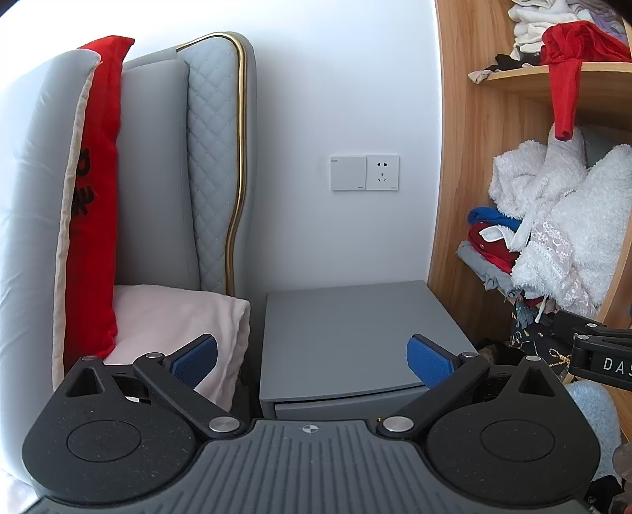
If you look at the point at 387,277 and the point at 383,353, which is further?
the point at 387,277

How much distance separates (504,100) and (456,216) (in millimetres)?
373

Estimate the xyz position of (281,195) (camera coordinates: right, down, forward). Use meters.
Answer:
(-0.072, -0.172, 0.714)

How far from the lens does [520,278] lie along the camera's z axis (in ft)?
1.462

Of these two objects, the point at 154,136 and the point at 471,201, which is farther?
the point at 471,201

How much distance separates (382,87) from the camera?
60.5cm

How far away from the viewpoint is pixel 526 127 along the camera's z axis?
59.5 centimetres

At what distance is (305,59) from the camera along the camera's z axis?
1.879 feet

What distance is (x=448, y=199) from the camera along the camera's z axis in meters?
0.705

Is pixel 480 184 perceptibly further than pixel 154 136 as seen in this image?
Yes

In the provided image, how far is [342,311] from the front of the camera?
0.710m

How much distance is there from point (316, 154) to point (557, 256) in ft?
1.896

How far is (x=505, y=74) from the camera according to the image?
430 millimetres

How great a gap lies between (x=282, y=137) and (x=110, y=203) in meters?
0.416

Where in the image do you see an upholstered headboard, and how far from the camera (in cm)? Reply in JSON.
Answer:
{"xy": [213, 166], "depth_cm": 53.5}

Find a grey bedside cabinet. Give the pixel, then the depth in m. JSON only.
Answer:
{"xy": [356, 332], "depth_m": 0.633}

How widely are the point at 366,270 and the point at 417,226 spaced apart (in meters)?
0.189

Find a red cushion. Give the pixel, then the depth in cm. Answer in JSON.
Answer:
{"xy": [95, 198], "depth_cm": 39.2}

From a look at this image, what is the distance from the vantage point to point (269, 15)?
515mm

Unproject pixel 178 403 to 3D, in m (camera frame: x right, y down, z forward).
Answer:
(-0.035, 0.037, 0.066)

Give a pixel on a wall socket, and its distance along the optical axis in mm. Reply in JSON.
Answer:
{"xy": [365, 173], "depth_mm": 696}
